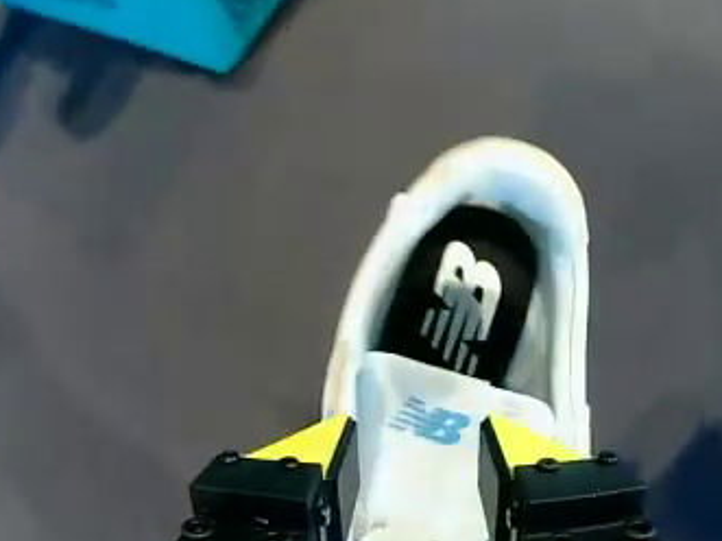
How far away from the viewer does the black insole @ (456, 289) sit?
20.0 cm
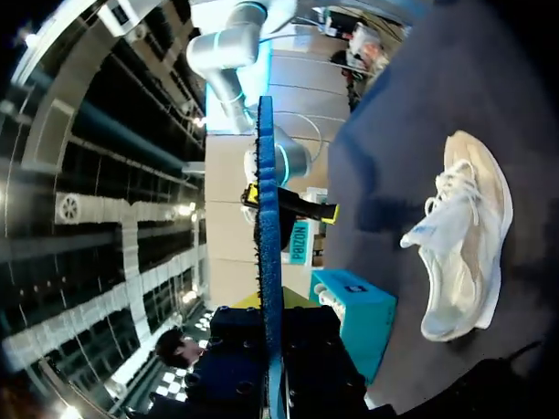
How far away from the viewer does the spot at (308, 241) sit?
177.8 cm
